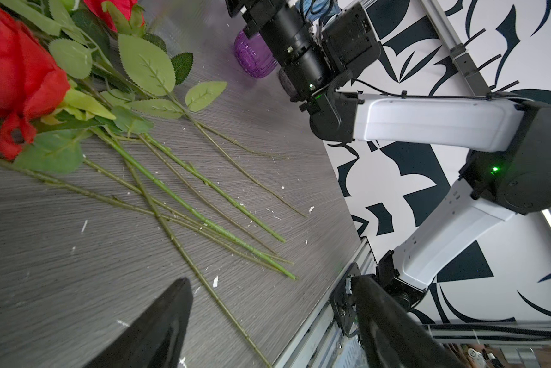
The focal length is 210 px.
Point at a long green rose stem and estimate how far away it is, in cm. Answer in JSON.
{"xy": [140, 184], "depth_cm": 21.6}
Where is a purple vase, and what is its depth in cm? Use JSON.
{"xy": [251, 50], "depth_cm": 47.0}
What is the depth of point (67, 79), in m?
0.168
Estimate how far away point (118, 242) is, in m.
0.189
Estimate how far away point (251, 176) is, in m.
0.377
